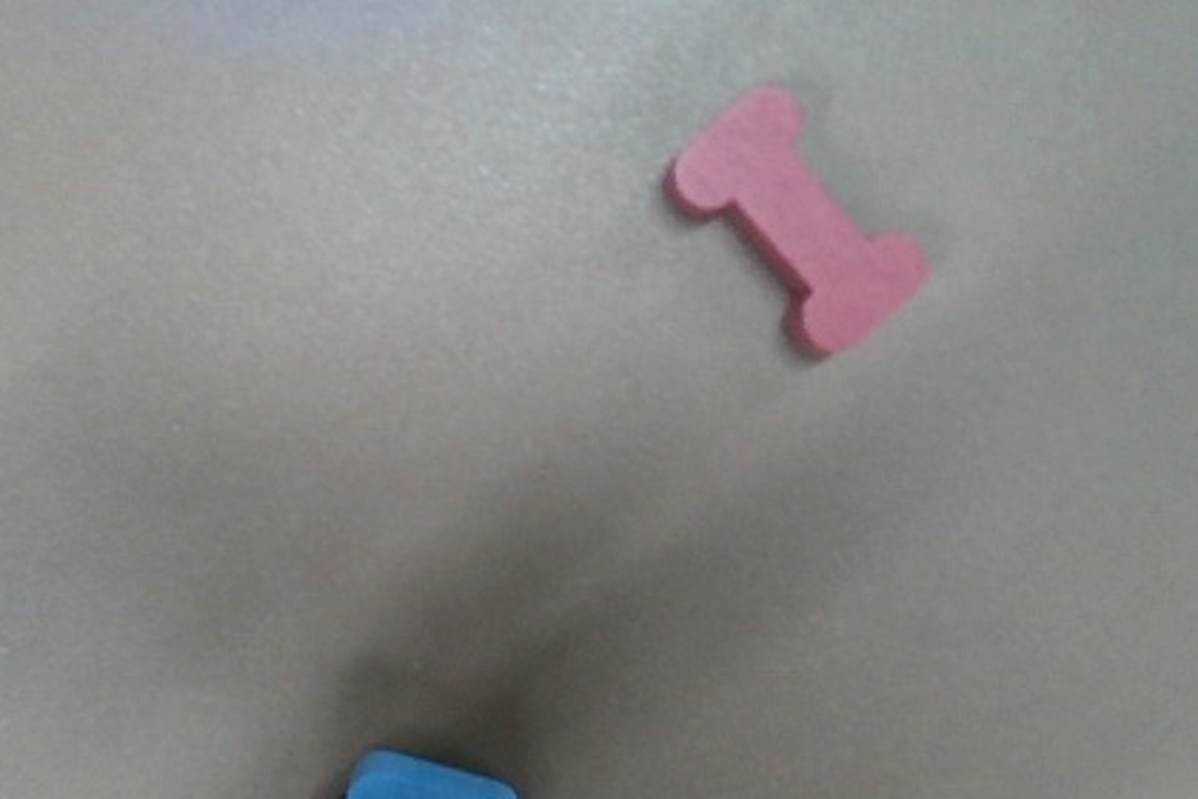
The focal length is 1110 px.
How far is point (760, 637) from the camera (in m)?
0.149
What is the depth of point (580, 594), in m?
0.148
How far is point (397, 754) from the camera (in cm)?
15.0
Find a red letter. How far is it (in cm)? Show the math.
Position in the image: (802, 255)
Edge pixels: (711, 126), (884, 323)
Size in the image = √((884 − 711)² + (323 − 126)²) = 262 px
Physical size ≈ 3.2 cm
Depth = focal length × physical size ÷ size in the image = 1110 × 3.2 ÷ 262 = 13.6 cm
